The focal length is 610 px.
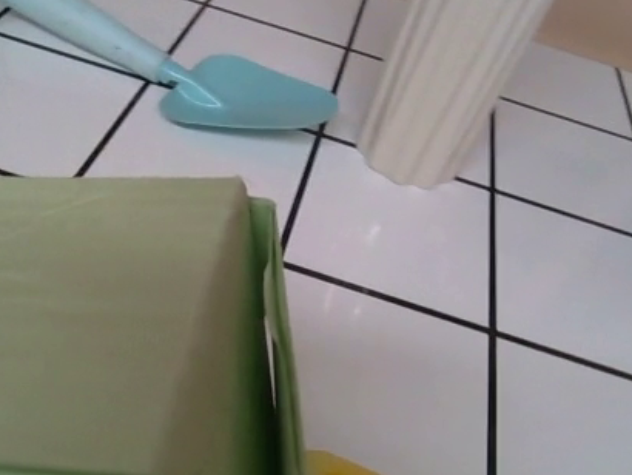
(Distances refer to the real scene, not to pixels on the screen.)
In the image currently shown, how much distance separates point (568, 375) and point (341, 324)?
3.96 inches

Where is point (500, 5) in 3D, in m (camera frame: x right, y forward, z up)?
(0.073, 0.255, 0.093)

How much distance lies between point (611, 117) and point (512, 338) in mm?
232

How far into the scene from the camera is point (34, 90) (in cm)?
30.7

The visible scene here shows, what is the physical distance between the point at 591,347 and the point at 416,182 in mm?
115

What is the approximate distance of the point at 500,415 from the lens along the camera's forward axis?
0.801 feet

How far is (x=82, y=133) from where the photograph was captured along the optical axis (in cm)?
29.4

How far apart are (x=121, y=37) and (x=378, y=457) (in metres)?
0.250

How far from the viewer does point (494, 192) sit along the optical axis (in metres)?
0.344

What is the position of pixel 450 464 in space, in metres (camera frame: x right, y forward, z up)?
(0.049, 0.223, -0.083)

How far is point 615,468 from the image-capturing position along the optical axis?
0.792 feet

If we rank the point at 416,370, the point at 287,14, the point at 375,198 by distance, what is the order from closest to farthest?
the point at 416,370
the point at 375,198
the point at 287,14

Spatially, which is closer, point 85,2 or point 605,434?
point 605,434

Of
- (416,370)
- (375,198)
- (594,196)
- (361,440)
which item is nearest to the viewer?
(361,440)

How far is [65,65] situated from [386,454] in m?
0.261

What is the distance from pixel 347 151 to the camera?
0.335m

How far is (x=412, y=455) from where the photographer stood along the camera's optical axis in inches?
8.74

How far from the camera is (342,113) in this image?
14.13 inches

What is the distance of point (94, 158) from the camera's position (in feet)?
0.938

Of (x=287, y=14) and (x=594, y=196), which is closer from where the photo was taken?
(x=594, y=196)

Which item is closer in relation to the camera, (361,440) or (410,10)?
(361,440)

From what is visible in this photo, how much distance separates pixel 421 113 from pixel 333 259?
0.271 feet

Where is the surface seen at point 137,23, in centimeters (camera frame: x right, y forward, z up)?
(-11.0, 37.3, 13.2)
